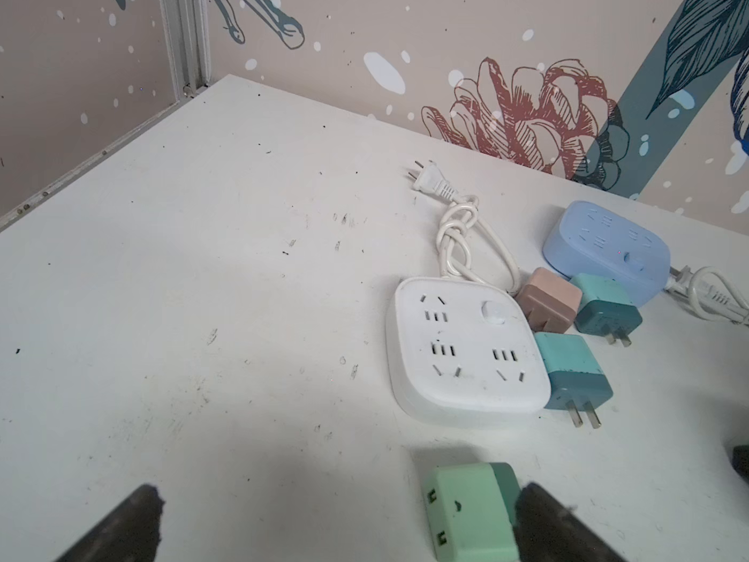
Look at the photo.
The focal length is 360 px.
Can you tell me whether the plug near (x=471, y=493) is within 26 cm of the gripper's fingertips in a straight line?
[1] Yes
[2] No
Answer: 1
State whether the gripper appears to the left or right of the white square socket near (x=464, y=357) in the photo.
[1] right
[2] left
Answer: 2
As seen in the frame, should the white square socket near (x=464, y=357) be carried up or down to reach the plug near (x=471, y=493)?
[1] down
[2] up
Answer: 1
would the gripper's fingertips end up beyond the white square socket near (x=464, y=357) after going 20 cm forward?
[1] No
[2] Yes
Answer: 2
